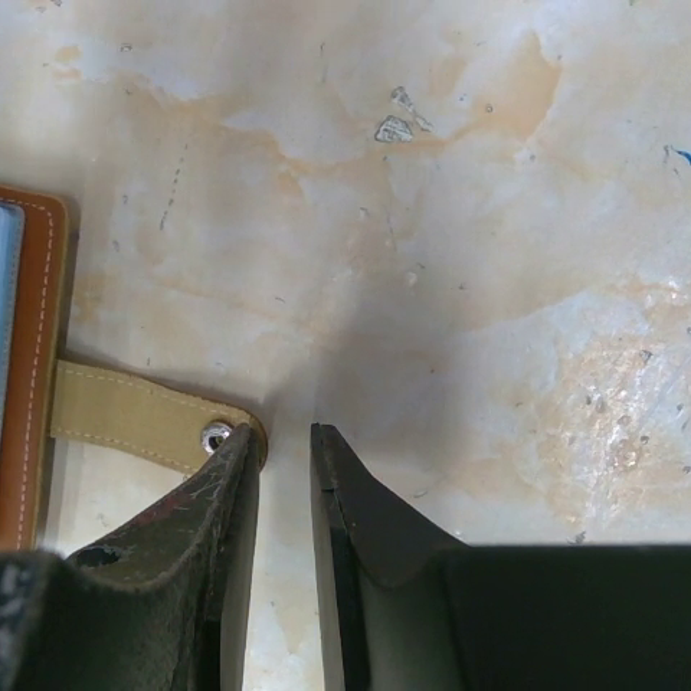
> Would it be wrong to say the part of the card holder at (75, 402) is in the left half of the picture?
no
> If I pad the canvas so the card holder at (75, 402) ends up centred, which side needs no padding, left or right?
right
